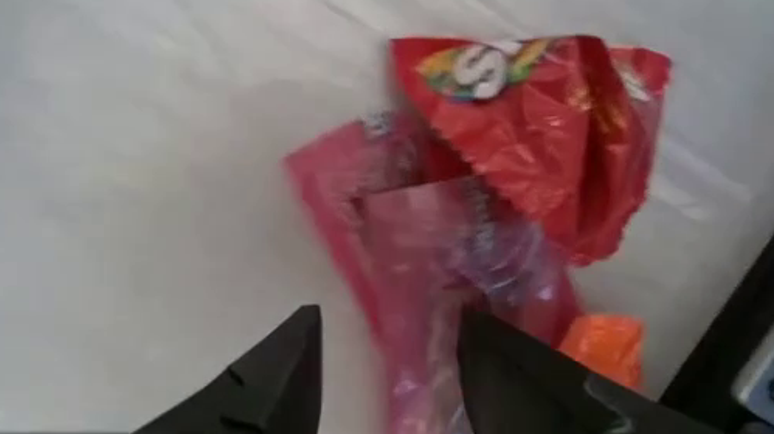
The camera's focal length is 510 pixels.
1. distance gripper fingertips→the red pack @ (x=543, y=104)? Reply in plain English.
Approximately 6.2 cm.
